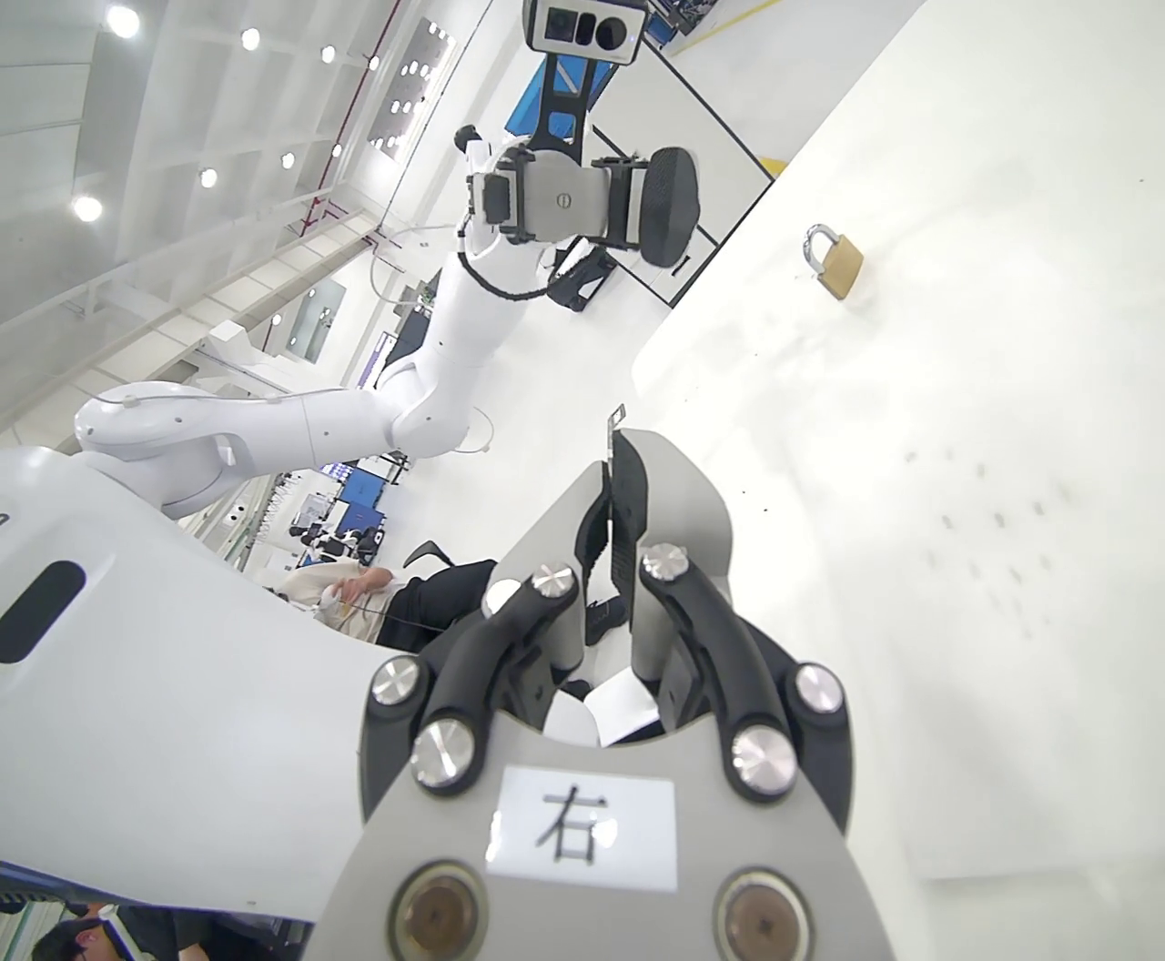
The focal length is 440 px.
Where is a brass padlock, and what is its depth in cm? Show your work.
Pixel: (835, 264)
Edges: (814, 275), (849, 240)
Span in pixels = sqrt((849 - 814)^2 + (275 - 240)^2) = 49 px
Real span: about 4.3 cm
Depth = focal length * real span / span in pixels = 440 * 4.3 / 49 = 38.6 cm
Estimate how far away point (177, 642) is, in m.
0.276
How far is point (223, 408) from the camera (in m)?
0.395
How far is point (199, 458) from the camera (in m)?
0.395
